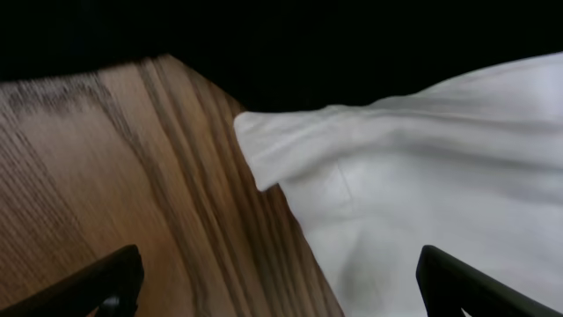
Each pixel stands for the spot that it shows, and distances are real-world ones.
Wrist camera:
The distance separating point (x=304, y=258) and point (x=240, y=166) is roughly 6.3 centimeters.
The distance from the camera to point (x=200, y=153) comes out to 14.2 centimeters.
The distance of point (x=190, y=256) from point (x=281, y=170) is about 6.7 centimeters.
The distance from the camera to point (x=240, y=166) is 14.6 centimeters.
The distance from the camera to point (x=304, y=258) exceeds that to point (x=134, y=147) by 2.1 centimeters.
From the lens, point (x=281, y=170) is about 14.8 centimeters away.
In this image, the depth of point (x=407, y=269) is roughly 17.0 centimeters.
